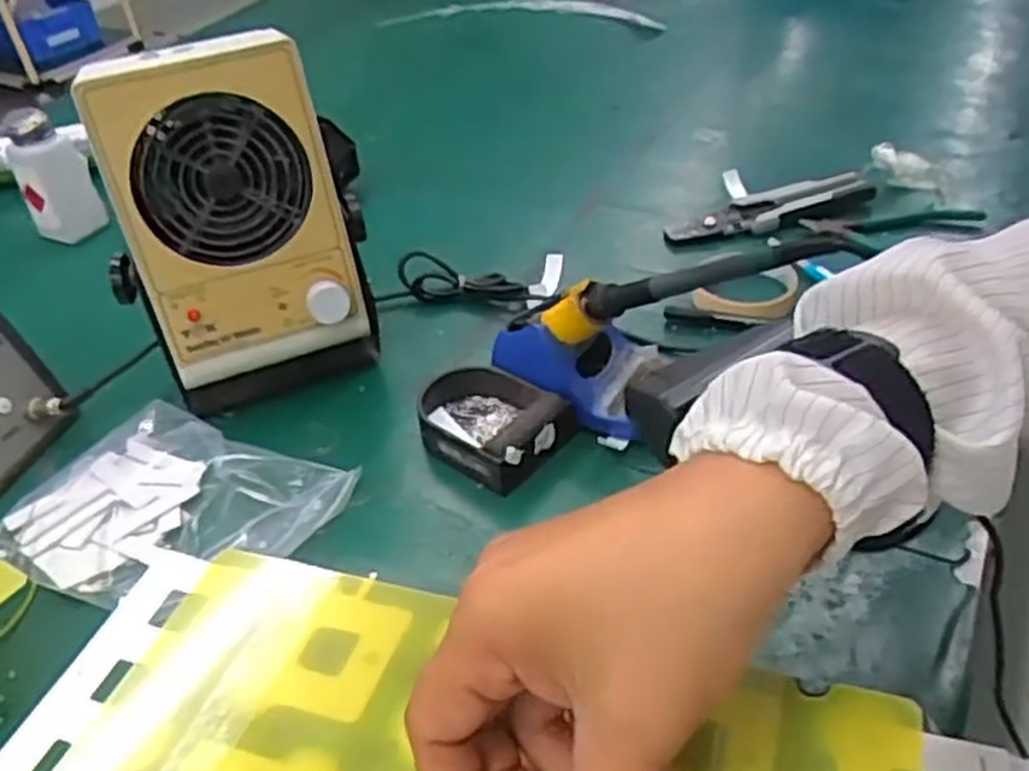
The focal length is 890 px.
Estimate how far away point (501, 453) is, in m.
0.614
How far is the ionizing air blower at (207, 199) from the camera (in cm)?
64.4
